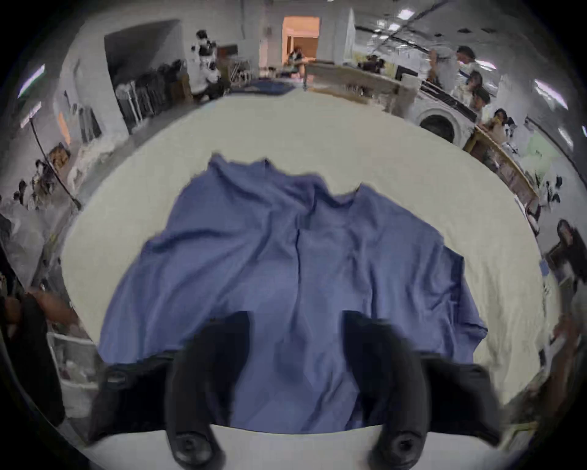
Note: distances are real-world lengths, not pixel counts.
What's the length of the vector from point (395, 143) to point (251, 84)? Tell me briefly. Around 670 mm.
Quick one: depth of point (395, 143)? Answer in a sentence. It's roughly 383 mm from the lens.
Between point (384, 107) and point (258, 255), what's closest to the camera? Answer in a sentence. That's point (258, 255).
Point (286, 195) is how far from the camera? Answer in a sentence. I'd say 232 mm.
